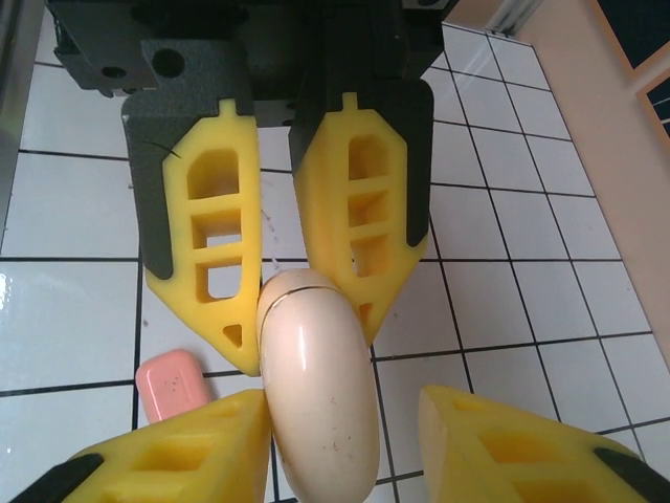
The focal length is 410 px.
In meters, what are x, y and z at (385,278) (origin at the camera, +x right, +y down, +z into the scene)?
(0.013, 0.006, 0.104)

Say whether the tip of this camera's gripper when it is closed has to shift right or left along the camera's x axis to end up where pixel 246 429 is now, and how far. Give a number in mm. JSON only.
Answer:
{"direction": "left", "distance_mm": 17}

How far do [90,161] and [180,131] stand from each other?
34.5 cm

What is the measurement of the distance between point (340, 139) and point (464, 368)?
0.372 m

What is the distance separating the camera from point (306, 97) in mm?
107

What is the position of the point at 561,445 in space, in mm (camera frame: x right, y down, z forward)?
(35, 29, 63)

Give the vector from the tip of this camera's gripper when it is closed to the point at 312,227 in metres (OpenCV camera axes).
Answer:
(-0.008, -0.042, 0.019)

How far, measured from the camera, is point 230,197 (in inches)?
3.51

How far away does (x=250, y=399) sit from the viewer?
82mm

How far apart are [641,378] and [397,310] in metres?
0.326

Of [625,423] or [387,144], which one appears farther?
[625,423]

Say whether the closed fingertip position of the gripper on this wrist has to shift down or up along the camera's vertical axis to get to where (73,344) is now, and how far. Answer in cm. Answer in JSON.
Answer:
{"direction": "down", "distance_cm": 3.2}

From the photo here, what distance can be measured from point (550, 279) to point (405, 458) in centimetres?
28.9

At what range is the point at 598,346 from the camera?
19.14 inches

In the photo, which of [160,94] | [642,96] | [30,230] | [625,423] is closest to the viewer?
[160,94]

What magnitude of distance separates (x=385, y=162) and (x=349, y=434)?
5.9 cm

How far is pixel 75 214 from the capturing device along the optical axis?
34.4 cm

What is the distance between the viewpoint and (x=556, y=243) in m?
0.532

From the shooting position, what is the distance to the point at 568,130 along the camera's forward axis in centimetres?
64.6

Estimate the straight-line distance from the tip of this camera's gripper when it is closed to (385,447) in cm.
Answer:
29.5

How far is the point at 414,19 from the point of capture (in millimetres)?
110

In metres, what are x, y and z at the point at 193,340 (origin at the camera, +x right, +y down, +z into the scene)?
(-0.116, 0.069, 0.337)

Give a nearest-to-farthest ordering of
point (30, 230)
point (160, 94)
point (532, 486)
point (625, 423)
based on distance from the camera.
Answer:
point (532, 486)
point (160, 94)
point (30, 230)
point (625, 423)

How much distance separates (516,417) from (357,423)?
2.9 centimetres

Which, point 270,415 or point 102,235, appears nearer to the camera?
point 270,415

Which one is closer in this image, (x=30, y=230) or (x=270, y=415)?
(x=270, y=415)

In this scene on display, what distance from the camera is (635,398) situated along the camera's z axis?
473 millimetres
